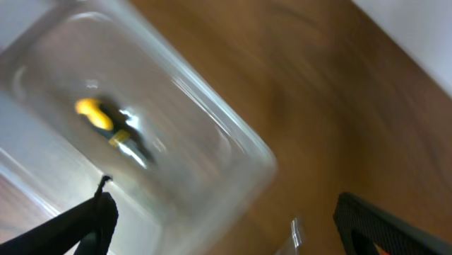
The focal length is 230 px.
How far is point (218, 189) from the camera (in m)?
0.331
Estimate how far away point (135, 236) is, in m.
0.320
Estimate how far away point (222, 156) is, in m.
0.331
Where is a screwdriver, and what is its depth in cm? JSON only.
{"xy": [110, 127], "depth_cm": 30.2}
